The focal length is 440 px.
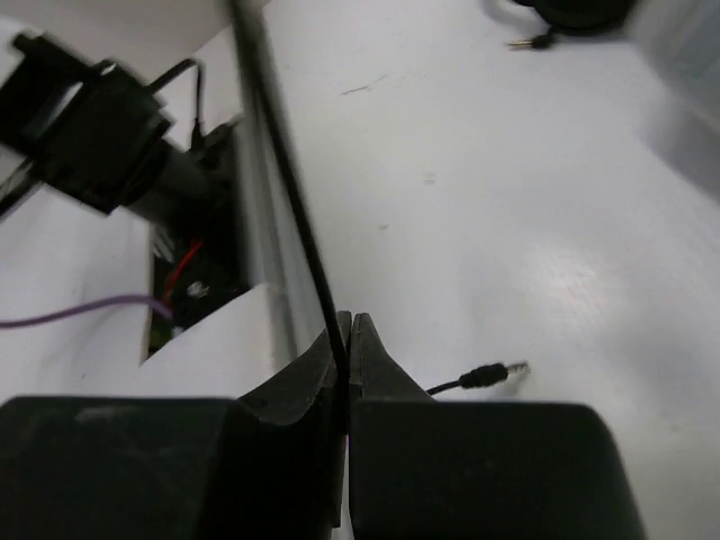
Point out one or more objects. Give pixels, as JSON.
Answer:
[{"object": "thin dark cable", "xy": [287, 169]}]

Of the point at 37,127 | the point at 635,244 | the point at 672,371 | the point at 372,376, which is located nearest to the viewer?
the point at 372,376

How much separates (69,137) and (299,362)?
237 mm

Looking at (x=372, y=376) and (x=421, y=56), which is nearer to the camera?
(x=372, y=376)

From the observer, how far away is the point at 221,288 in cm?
31.2

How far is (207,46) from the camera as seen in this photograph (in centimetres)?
53.2

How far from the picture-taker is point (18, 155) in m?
0.25

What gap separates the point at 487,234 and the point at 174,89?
1.555 ft

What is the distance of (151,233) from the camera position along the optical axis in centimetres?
41.2

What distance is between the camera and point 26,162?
25.4cm

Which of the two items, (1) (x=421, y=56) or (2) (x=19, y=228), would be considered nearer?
(1) (x=421, y=56)

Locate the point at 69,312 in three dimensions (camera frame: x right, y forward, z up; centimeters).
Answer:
(-27.7, 40.2, -4.2)

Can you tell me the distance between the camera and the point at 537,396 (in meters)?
0.18

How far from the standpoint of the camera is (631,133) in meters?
0.21

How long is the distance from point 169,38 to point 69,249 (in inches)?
10.76

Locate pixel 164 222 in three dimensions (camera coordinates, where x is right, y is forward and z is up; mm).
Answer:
(-154, 330, 34)

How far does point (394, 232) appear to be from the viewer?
262mm

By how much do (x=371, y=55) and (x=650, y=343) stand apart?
296 millimetres
